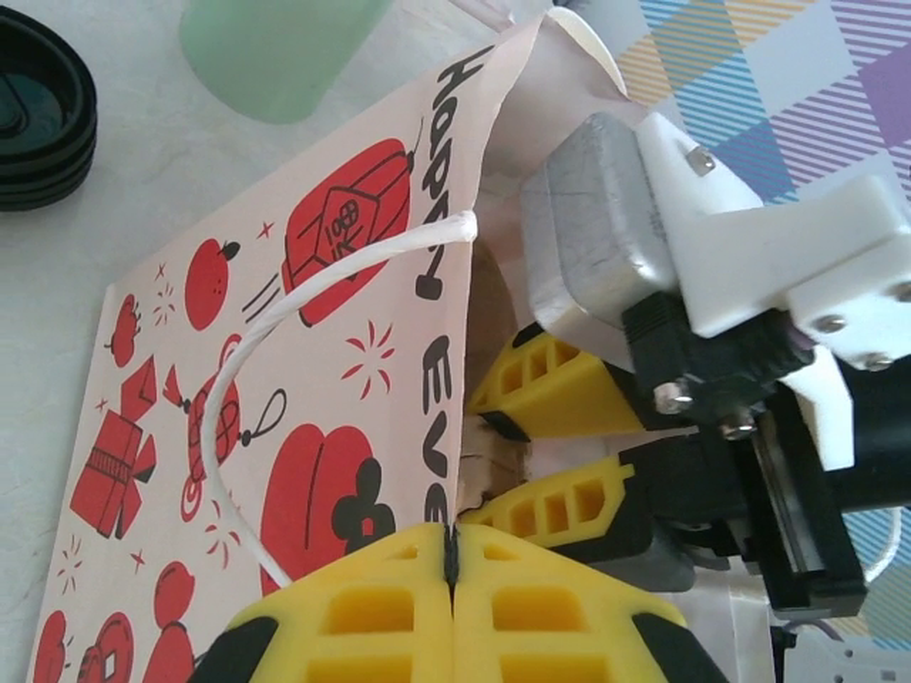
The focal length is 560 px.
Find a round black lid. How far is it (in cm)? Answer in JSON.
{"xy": [49, 103], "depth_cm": 27.9}
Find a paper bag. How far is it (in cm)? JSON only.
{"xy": [339, 419], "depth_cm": 13.2}
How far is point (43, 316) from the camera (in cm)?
29.0
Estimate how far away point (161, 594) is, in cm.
18.0
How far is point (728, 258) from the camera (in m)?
0.08
